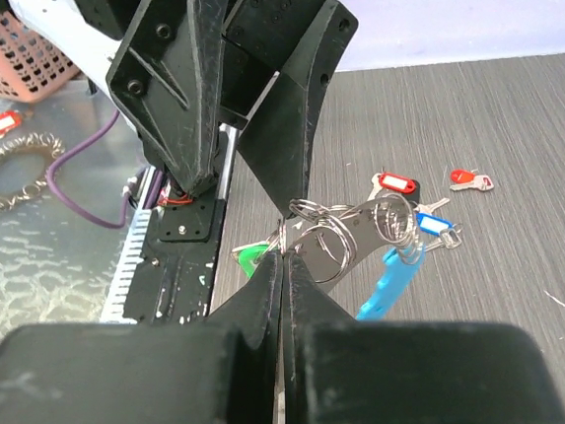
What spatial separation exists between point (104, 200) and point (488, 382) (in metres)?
0.606

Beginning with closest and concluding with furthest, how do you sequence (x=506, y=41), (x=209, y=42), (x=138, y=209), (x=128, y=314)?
(x=209, y=42)
(x=128, y=314)
(x=138, y=209)
(x=506, y=41)

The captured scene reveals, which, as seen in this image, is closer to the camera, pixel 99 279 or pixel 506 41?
pixel 99 279

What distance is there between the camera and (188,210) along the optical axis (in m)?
0.525

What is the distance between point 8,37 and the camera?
2.116ft

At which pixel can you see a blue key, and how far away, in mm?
(430, 222), 466 mm

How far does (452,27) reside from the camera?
0.661 meters

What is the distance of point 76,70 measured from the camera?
0.764 m

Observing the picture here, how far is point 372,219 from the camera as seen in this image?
6.65 inches

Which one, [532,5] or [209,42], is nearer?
[209,42]

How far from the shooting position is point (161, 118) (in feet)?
0.579

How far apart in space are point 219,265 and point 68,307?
0.189 metres

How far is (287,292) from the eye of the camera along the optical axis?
101mm

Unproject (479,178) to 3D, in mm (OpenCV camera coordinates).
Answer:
(255, -43, 494)

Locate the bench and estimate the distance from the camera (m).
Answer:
(530, 120), 0.547 m

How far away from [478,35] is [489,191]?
34.9cm

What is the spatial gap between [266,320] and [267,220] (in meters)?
0.428

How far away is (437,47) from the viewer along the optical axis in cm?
69.2

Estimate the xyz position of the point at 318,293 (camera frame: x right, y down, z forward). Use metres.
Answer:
(0.009, 0.021, 0.100)
